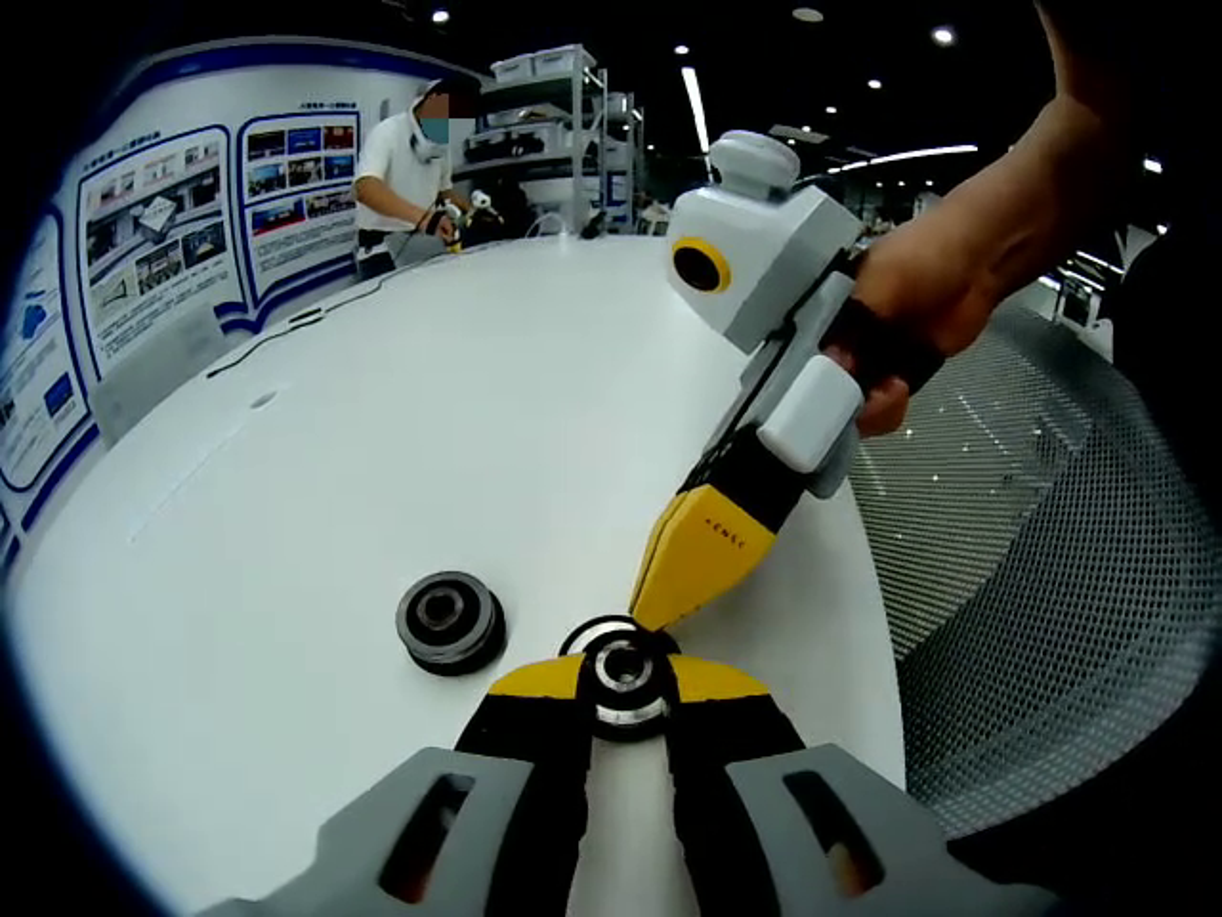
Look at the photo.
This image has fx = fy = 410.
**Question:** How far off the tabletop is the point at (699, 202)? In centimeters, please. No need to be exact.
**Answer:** ~15 centimetres

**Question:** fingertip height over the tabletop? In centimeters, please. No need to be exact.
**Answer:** ~3 centimetres

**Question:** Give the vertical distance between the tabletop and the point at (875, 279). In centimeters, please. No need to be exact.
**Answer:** ~13 centimetres

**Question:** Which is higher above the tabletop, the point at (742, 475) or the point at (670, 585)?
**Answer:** the point at (742, 475)

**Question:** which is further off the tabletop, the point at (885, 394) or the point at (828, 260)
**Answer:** the point at (828, 260)

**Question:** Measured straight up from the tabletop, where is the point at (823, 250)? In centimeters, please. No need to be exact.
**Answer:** ~14 centimetres

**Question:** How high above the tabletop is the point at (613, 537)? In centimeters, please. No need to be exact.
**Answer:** ~0 centimetres

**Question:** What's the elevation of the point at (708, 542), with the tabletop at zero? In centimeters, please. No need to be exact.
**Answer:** ~6 centimetres

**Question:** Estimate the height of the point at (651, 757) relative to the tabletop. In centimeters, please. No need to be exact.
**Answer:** ~0 centimetres

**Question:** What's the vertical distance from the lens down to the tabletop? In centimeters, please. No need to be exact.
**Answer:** ~15 centimetres

